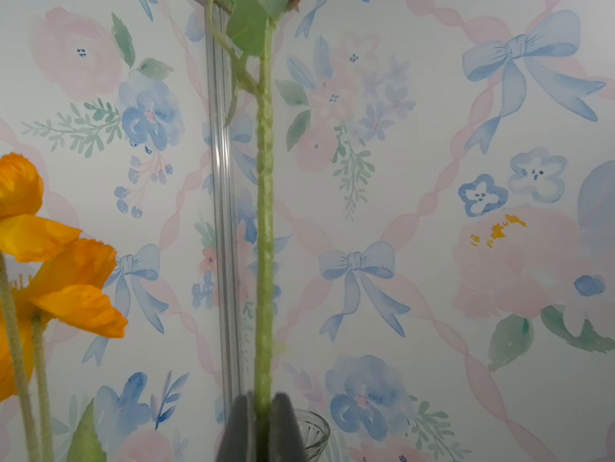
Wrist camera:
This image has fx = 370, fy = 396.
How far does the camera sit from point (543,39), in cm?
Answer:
~56.4 centimetres
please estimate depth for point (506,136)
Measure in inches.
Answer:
~23.2 inches
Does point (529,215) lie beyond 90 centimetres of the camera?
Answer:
no
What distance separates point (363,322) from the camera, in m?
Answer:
~0.698 metres
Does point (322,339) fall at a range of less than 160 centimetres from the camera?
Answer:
yes
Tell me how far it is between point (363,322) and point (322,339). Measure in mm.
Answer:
~91 millimetres
